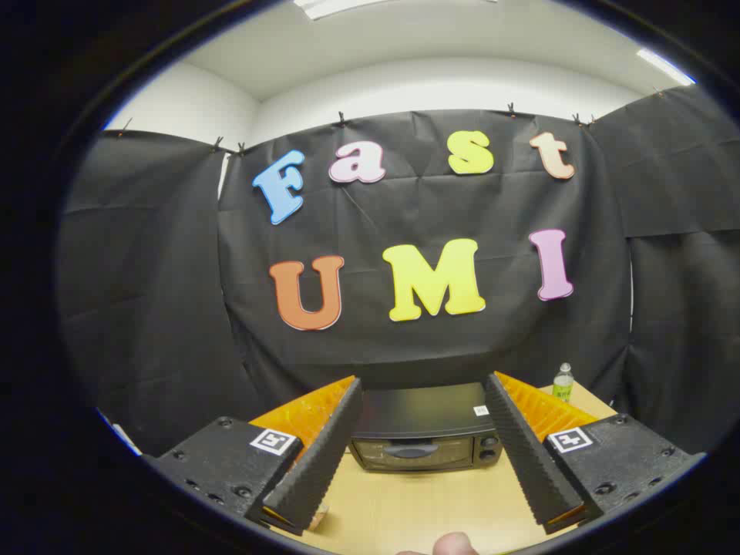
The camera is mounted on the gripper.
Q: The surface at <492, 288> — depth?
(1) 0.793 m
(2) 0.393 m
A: 1
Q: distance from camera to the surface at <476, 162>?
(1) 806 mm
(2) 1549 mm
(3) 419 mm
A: 1
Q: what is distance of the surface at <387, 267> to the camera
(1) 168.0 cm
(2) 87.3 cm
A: 2
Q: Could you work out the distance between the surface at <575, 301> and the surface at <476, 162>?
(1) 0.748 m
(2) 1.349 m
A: 1
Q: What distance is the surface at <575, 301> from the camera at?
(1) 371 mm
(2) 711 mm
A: 2
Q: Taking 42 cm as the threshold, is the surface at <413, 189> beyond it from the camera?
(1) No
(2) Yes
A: 2
